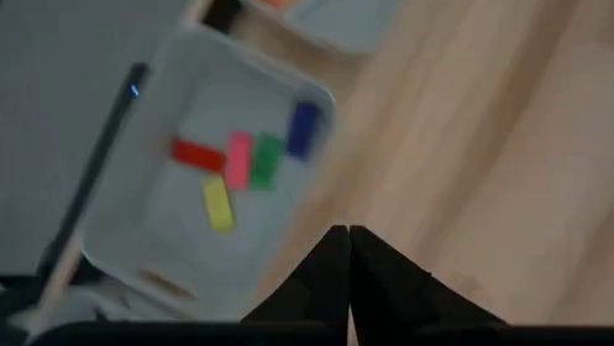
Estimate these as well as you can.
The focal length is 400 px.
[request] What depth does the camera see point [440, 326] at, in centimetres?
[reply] Its depth is about 5.6 centimetres.
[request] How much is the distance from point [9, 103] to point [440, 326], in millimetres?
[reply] Straight line: 1538 millimetres.
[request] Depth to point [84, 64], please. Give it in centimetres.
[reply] That's 123.7 centimetres.
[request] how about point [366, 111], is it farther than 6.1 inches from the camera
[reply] Yes
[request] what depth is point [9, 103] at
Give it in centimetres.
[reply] Its depth is about 125.3 centimetres.
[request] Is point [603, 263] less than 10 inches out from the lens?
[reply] No
